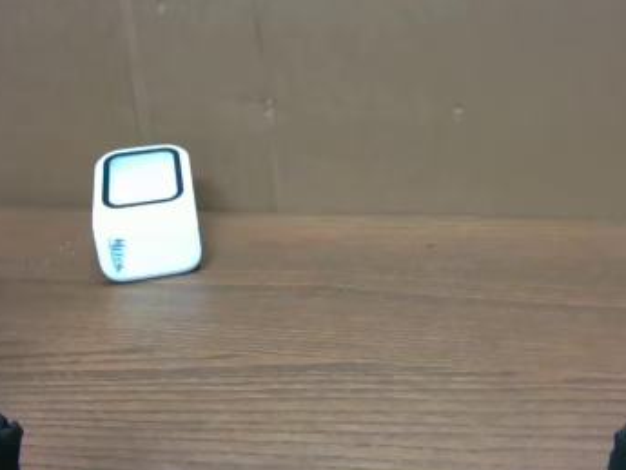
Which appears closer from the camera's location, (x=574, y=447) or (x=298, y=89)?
(x=574, y=447)

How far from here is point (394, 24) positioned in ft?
1.827

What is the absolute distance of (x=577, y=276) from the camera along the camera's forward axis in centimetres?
49.6

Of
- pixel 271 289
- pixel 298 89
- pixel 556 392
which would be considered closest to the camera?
pixel 556 392

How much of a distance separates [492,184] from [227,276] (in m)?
0.286

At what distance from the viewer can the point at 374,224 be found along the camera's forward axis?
61.8cm

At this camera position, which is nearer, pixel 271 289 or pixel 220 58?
pixel 271 289

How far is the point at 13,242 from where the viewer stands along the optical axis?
0.630 metres

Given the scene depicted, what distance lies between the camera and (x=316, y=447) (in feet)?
1.123

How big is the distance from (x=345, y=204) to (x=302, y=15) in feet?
0.656

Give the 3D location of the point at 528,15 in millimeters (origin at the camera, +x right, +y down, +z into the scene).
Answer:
(198, -201, 530)

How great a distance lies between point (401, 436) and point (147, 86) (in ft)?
1.511

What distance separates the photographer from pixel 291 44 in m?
0.585

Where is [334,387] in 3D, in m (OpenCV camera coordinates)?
(0.015, 0.101, 0.389)

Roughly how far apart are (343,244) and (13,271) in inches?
12.56

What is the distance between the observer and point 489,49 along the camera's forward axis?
54.9 centimetres

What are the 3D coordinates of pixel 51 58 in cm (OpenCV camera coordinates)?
(-28.3, -19.1, 64.3)

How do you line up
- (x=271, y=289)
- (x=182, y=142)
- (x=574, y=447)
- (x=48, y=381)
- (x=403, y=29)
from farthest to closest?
1. (x=182, y=142)
2. (x=403, y=29)
3. (x=271, y=289)
4. (x=48, y=381)
5. (x=574, y=447)

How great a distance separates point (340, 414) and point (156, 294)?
0.218 meters

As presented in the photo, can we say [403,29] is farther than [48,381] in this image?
Yes

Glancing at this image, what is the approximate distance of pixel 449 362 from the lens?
405 mm

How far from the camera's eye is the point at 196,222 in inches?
20.86

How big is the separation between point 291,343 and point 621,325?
246 mm
